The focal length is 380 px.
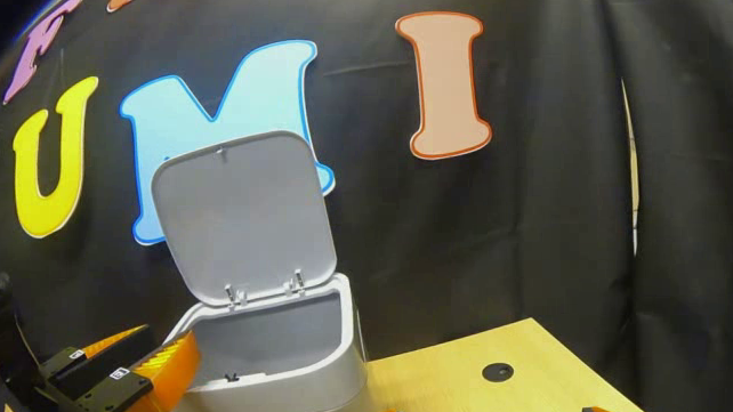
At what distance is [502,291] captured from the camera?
664mm

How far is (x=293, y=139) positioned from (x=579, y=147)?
0.505 meters

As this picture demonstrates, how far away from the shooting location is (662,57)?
41.8cm

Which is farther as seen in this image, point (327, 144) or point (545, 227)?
point (545, 227)

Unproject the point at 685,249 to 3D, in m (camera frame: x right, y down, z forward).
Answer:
(0.516, 0.063, 0.428)

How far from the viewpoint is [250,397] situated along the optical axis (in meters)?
0.233

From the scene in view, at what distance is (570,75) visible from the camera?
0.567m

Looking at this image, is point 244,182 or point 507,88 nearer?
point 244,182

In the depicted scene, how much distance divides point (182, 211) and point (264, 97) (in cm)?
25.3

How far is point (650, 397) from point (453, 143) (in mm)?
725

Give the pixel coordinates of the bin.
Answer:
[276, 365]

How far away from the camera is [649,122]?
0.474 metres

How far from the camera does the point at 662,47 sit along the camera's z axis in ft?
1.354

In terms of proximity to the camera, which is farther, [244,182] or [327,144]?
[327,144]

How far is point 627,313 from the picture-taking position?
1.946 ft

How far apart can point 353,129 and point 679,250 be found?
59.0 centimetres

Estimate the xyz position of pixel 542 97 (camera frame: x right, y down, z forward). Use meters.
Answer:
(0.304, -0.240, 0.595)

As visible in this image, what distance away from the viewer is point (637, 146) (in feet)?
1.697
